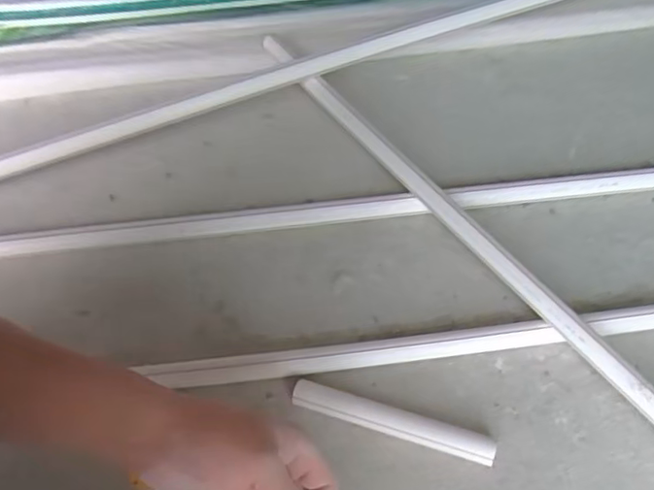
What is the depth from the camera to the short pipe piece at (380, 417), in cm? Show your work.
Opposite edges: (291, 390), (496, 454)
True span across the line of sight ≈ 20.1 cm
Span in the image = √((496 - 291)² + (454 - 390)²) = 215 px
Focal length ≈ 590 px
Distance from the camera = focal length · true span / span in the image = 590 · 20.1 / 215 = 55.2 cm
